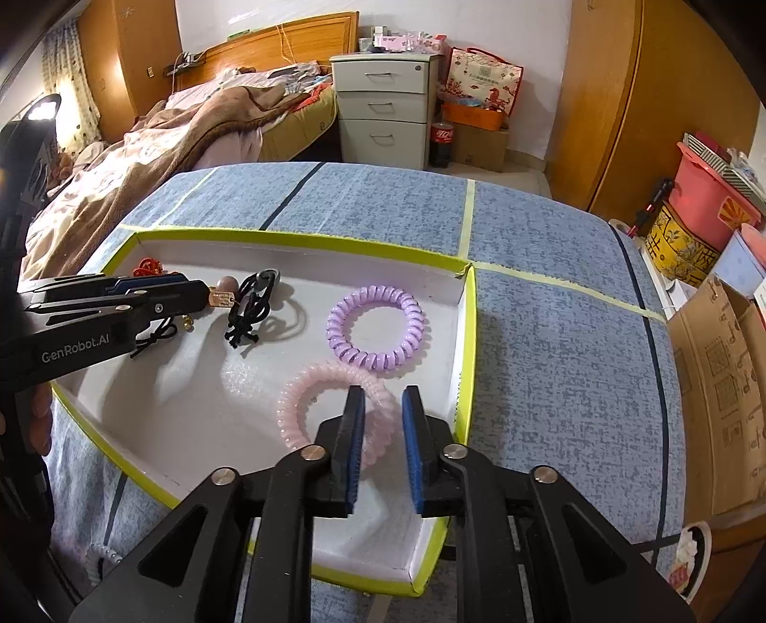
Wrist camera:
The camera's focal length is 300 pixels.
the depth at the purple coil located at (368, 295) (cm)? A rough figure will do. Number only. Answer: 16
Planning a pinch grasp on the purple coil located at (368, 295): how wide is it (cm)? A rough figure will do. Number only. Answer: 5
